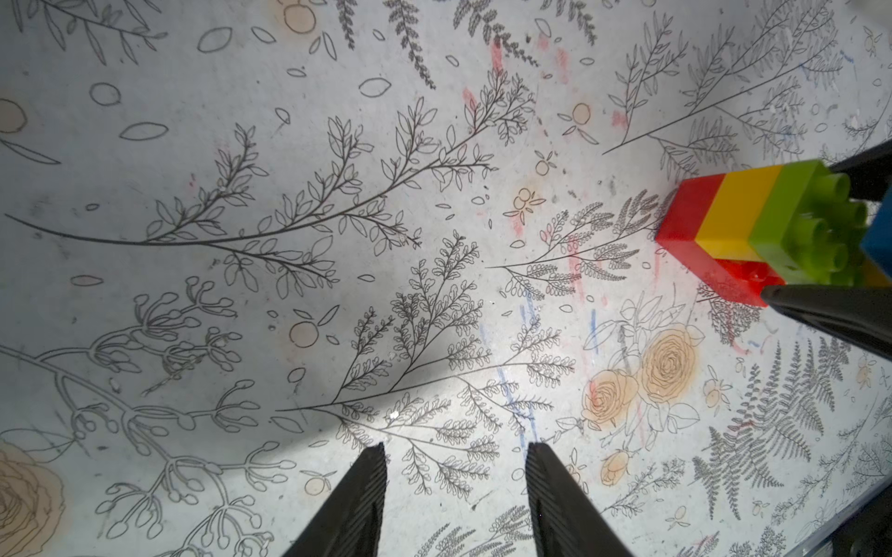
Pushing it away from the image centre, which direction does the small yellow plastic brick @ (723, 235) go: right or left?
Right
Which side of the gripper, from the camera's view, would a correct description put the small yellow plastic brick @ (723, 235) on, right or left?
Right
